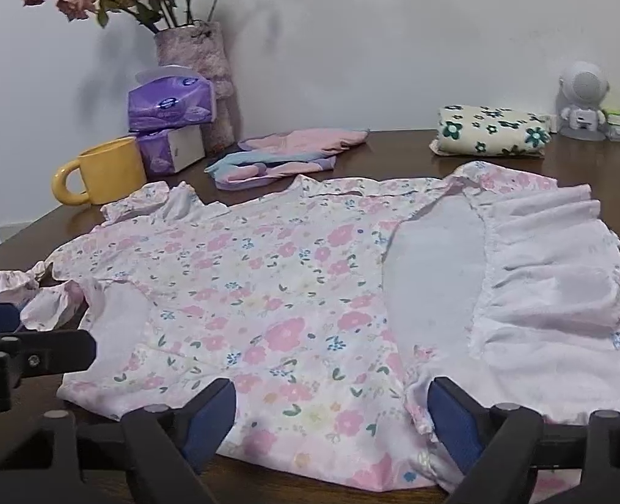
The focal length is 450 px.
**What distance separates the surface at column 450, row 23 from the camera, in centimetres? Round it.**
69 cm

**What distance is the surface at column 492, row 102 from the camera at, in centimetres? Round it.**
73 cm

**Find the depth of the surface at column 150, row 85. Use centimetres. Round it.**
67 cm

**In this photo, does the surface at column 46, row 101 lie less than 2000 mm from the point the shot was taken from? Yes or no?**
yes

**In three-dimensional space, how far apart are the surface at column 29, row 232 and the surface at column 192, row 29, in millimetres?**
429 mm

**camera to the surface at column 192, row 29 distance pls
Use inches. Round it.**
28 in

